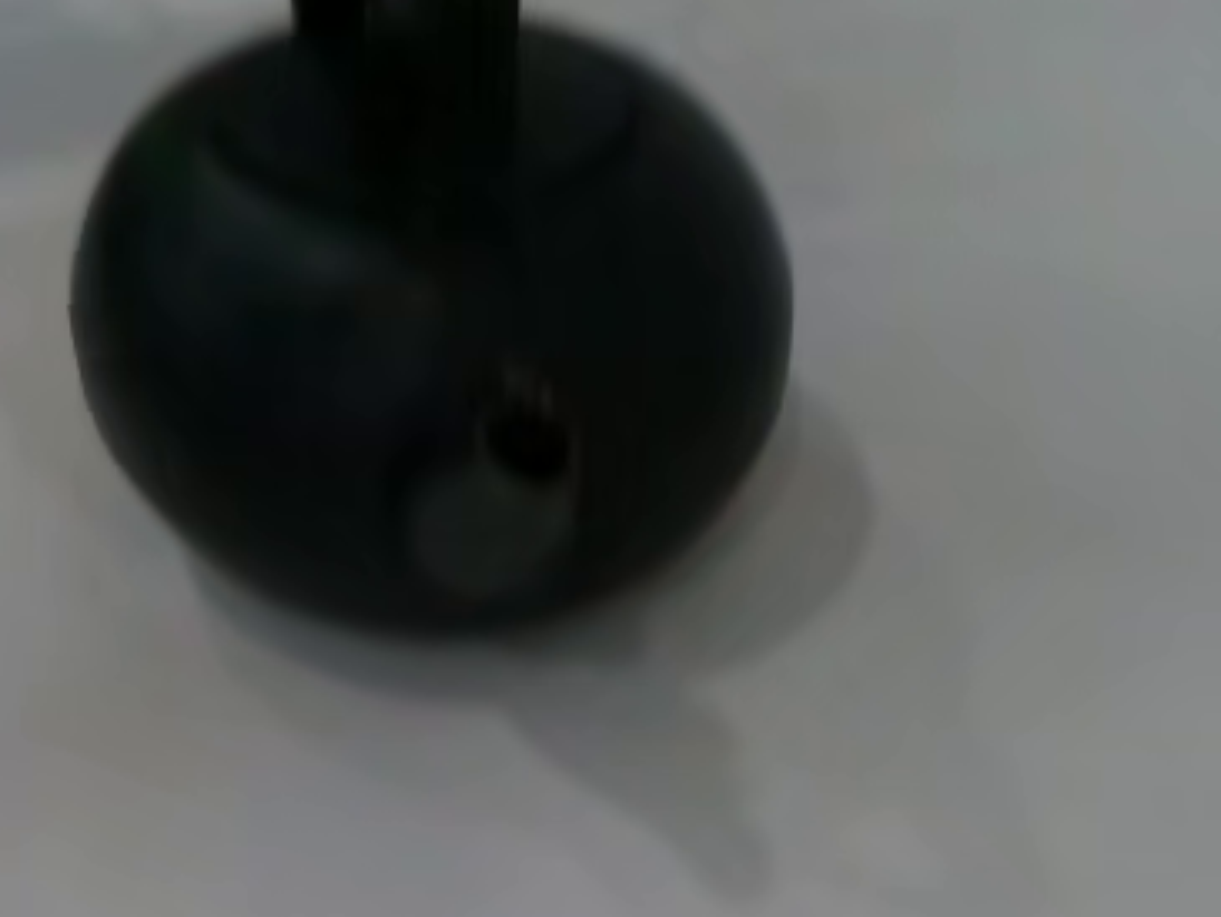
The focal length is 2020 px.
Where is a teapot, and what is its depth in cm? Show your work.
Location: (436, 346)
Endpoints: (184, 78), (680, 543)
Size in the image = √((680 − 184)² + (543 − 78)²) = 680 px
Physical size ≈ 11.5 cm
Distance = focal length × physical size / size in the image = 2020 × 11.5 / 680 = 34.2 cm
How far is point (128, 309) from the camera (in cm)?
33.8
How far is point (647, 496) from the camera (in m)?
0.348
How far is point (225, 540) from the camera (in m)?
0.349
